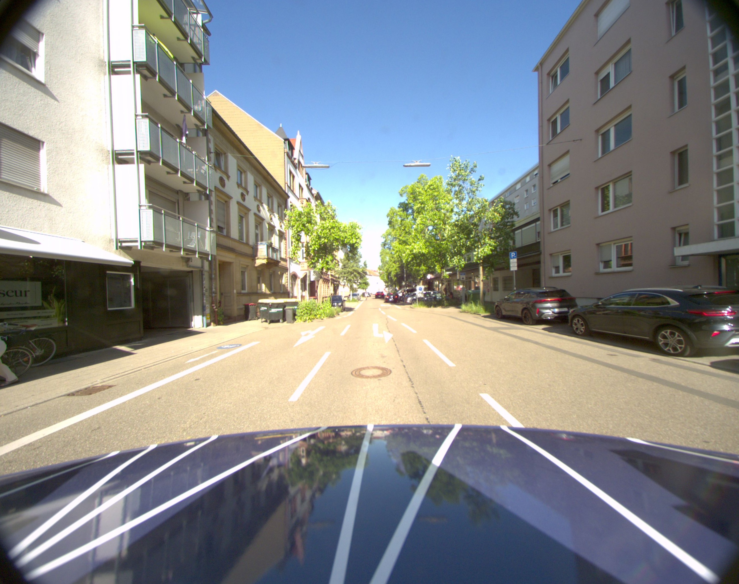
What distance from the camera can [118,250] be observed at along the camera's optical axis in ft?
27.0

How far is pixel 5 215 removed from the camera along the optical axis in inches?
230

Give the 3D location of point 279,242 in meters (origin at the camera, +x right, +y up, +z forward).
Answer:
(-8.21, 4.71, 23.32)

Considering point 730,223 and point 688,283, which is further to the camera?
point 688,283

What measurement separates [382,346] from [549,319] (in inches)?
285

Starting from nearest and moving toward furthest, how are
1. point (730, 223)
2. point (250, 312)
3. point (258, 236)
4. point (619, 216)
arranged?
point (730, 223) < point (619, 216) < point (250, 312) < point (258, 236)

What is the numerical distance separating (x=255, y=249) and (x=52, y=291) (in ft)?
35.6

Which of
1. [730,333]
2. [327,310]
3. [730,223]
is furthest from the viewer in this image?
[327,310]

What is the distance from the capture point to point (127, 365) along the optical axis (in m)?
6.81

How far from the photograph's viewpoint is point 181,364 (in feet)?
23.0

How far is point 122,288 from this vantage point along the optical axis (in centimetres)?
867

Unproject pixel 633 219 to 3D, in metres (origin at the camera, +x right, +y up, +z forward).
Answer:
(10.94, 3.15, 10.81)

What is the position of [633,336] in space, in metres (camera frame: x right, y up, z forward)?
(6.65, -1.07, 6.58)

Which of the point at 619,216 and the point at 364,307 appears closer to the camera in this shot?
the point at 619,216

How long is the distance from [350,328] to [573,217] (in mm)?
13422

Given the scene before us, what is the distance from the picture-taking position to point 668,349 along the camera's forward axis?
5.86 m

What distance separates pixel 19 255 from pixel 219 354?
14.4ft

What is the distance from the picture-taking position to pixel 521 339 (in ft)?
28.9

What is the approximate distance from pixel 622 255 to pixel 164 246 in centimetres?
2028

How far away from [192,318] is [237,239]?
5766 mm

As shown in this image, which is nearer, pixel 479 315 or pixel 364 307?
pixel 479 315

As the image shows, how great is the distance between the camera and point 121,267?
6872 millimetres

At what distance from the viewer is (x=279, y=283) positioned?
2272 cm
